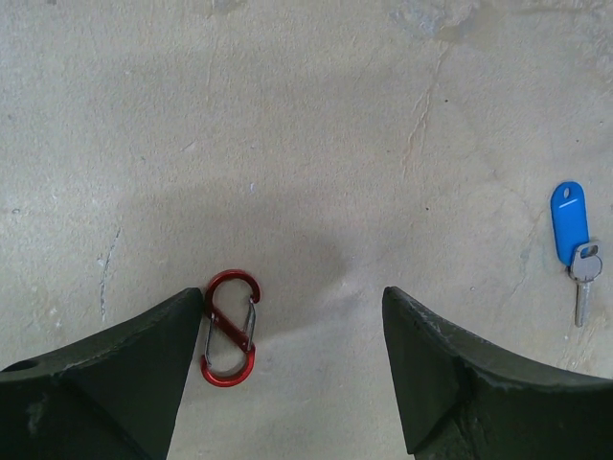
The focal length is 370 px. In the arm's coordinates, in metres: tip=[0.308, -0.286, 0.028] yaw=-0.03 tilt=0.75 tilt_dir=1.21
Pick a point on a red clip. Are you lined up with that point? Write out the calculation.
Red clip: pixel (241, 337)
Going straight down, the gripper lands at: (282, 285)
Error right in the picture ≈ -0.017 m
Error up in the picture ≈ -0.022 m
Picture right, in the arm's axes = (cos(yaw), sin(yaw)) = (cos(-0.03), sin(-0.03)) = (1.000, -0.030)
Picture up, in the arm's axes = (-sin(yaw), cos(yaw)) = (0.030, 1.000)
Move = error right * picture right + error up * picture up = -0.017 * (1.000, -0.030) + (-0.022) * (0.030, 1.000) = (-0.018, -0.021) m
Goal = tip + move = (0.308, -0.286) + (-0.018, -0.021) = (0.290, -0.307) m
Distance to move = sqrt((-0.018)^2 + (-0.021)^2) = 0.028 m
Lined up (within 0.02 m)? 0.028 >= 0.02, so no
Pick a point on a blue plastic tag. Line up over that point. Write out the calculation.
Blue plastic tag: pixel (569, 215)
Going straight down, the gripper lands at: (282, 285)
Error right in the picture ≈ 0.160 m
Error up in the picture ≈ 0.028 m
Picture right, in the arm's axes = (cos(yaw), sin(yaw)) = (cos(-0.03), sin(-0.03)) = (1.000, -0.030)
Picture up, in the arm's axes = (-sin(yaw), cos(yaw)) = (0.030, 1.000)
Move = error right * picture right + error up * picture up = 0.160 * (1.000, -0.030) + 0.028 * (0.030, 1.000) = (0.161, 0.023) m
Goal = tip + move = (0.308, -0.286) + (0.161, 0.023) = (0.469, -0.263) m
Distance to move = sqrt(0.161^2 + 0.023^2) = 0.163 m
Lined up already (within 0.02 m)? 0.163 >= 0.02, so no
